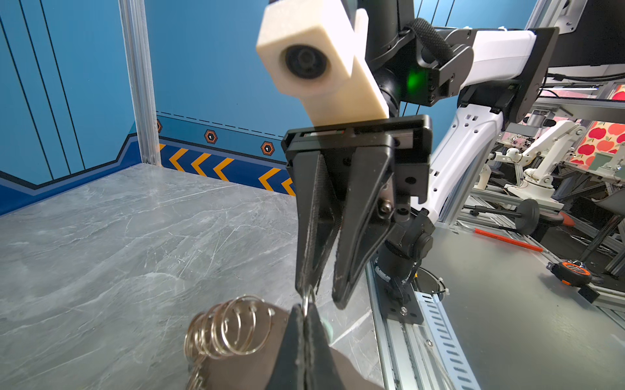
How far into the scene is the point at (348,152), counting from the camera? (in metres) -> The depth is 0.137 metres.
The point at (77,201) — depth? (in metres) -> The camera is 0.484 metres from the point at (77,201).
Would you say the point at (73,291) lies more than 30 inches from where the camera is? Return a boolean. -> false
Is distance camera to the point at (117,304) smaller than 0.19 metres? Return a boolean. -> false
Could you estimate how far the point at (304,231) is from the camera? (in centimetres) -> 12.6 centimetres from the camera.
